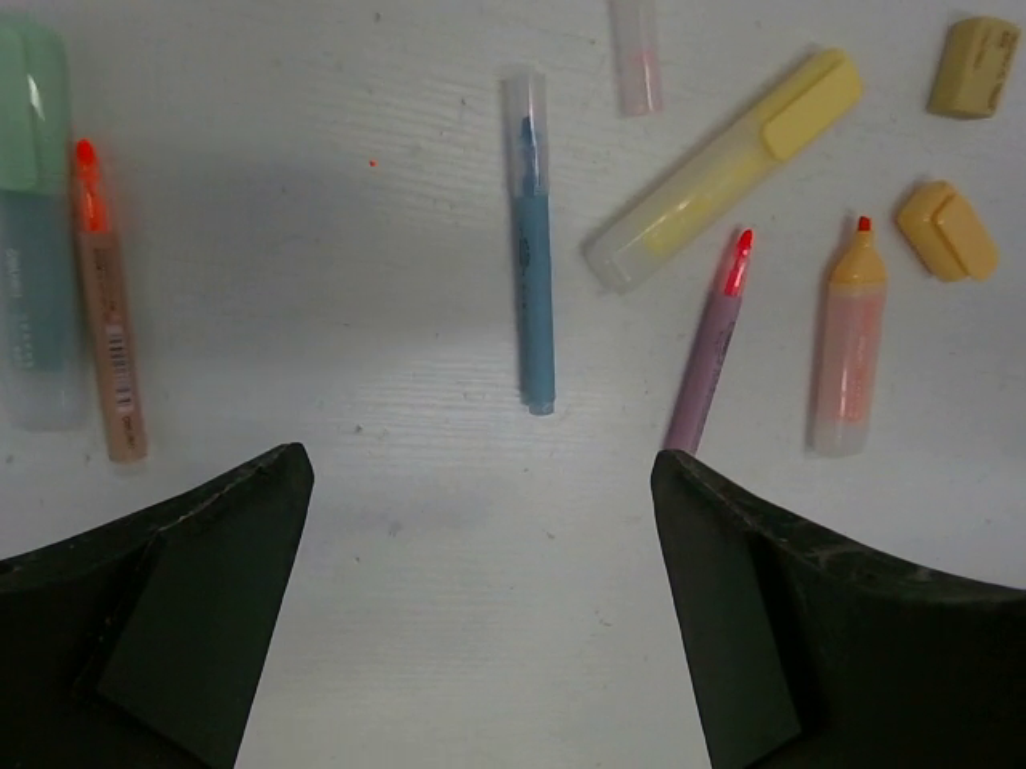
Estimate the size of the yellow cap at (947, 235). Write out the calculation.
Real size ≈ 4.6 cm
Edge pixels: (917, 190), (978, 279)
Apparent size = √((978 - 917)² + (279 - 190)²) = 108 px
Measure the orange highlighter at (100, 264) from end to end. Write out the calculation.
Real size ≈ 10.1 cm
Edge pixels: (82, 142), (130, 462)
Apparent size = √((130 - 82)² + (462 - 142)²) = 324 px
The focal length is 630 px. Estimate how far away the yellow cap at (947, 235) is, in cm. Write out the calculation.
Distance from the camera = focal length · real size / apparent size = 630 · 4.6 / 108 = 26.8 cm
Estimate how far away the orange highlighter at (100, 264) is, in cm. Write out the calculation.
Distance from the camera = focal length · real size / apparent size = 630 · 10.1 / 324 = 19.6 cm
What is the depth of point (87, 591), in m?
0.072
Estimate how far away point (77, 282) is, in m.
0.194
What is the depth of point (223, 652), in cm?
10.7
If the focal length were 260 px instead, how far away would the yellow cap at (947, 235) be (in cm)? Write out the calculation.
Distance from the camera = focal length · real size / apparent size = 260 · 4.6 / 108 = 11.1 cm
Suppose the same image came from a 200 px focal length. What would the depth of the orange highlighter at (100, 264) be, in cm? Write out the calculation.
Distance from the camera = focal length · real size / apparent size = 200 · 10.1 / 324 = 6.2 cm
